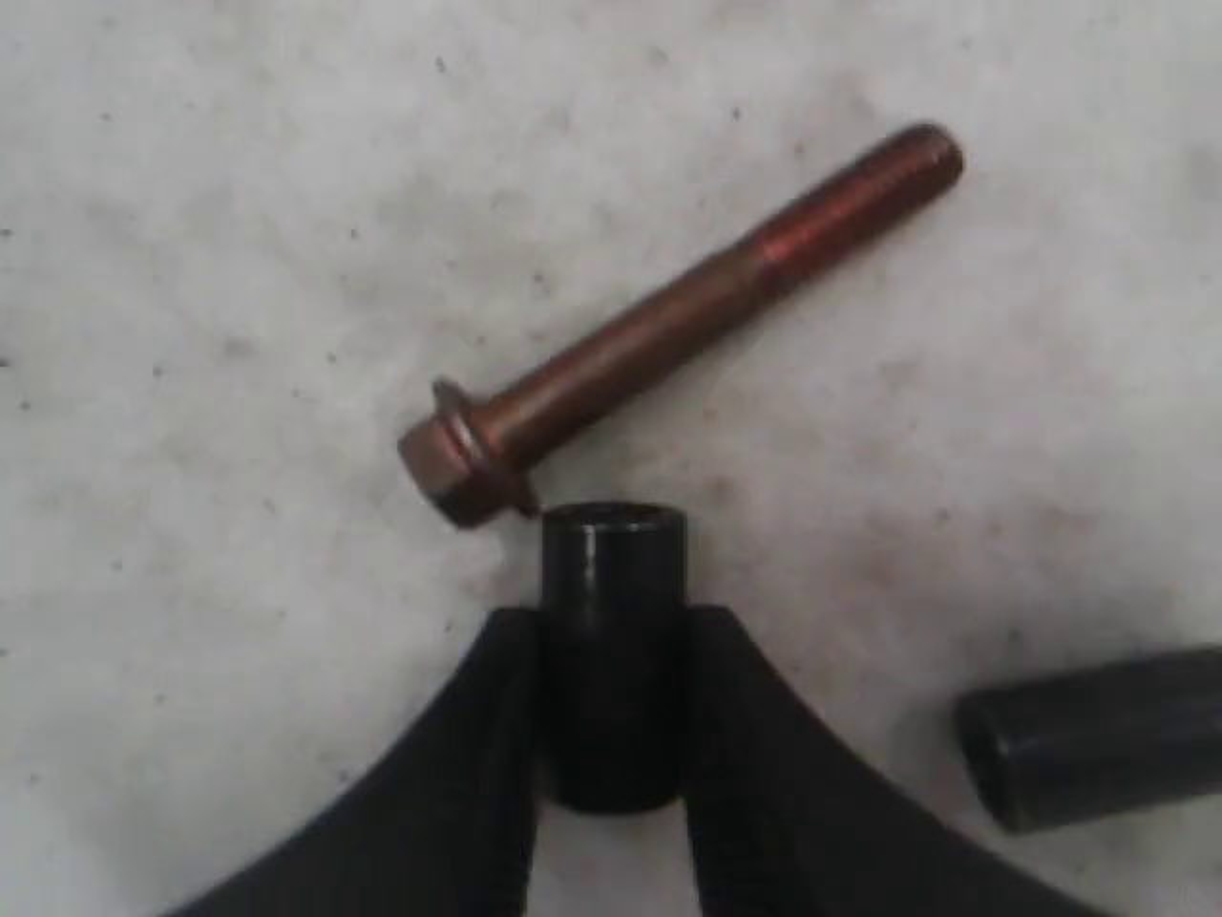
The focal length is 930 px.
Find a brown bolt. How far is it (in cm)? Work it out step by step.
Position in the image: (468, 457)
Edge pixels: (418, 483), (880, 234)
Span in the image = sqrt((880 - 418)^2 + (483 - 234)^2) = 525 px
True span ≈ 6.2 cm
Depth = focal length * true span / span in the image = 930 * 6.2 / 525 = 11.0 cm
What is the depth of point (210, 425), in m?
0.116
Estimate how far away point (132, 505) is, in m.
0.117
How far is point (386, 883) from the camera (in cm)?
6.3
